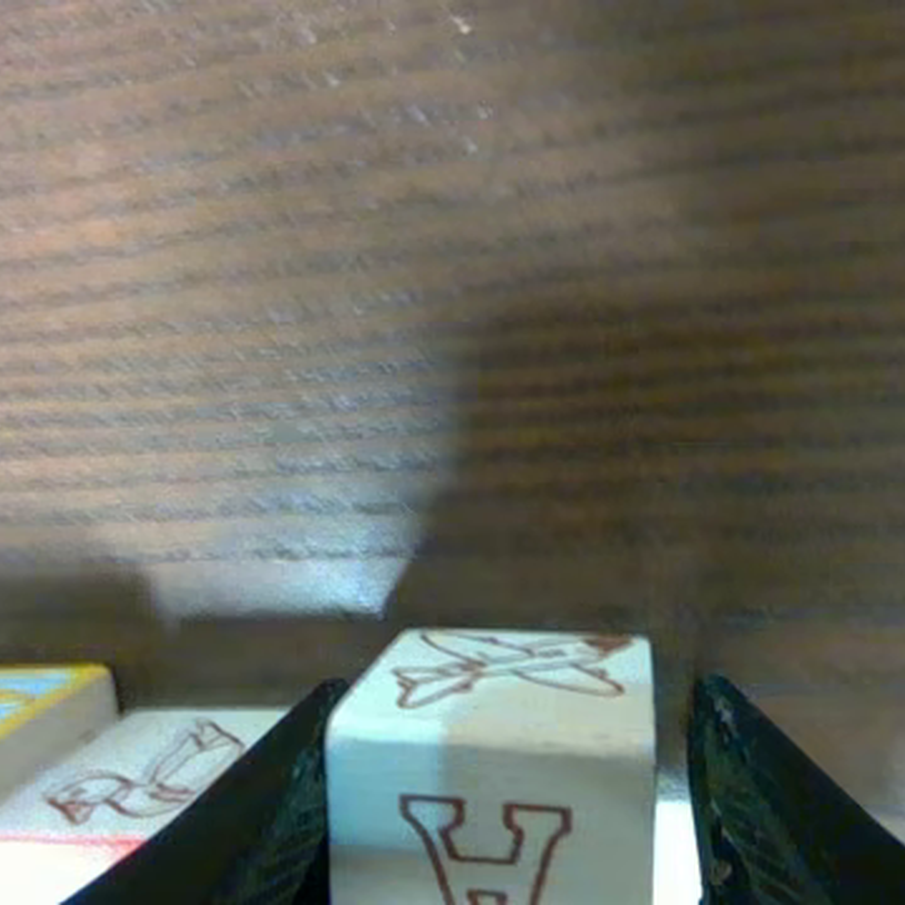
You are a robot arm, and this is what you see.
How far are the gripper fingertips from the block at (493,740)? 19 mm
